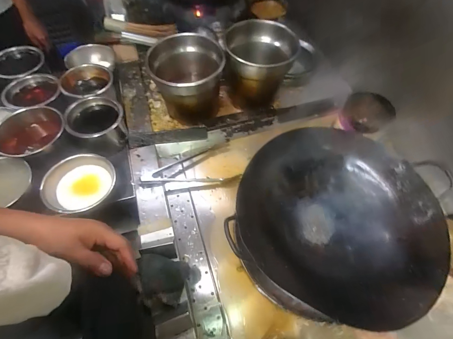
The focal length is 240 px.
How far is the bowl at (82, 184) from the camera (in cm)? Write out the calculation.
Edge pixels: (40, 184), (115, 184)
True size ≈ 20.1 cm
Size in the image = 115 − 40 = 75 px
Distance = focal length × true size / size in the image = 240 × 20.1 / 75 = 64.3 cm
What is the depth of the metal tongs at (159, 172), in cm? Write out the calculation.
Edge pixels: (139, 180), (225, 178)
True size ≈ 26.1 cm
Size in the image = √((225 − 139)² + (180 − 178)²) = 86 px
Distance = focal length × true size / size in the image = 240 × 26.1 / 86 = 72.8 cm
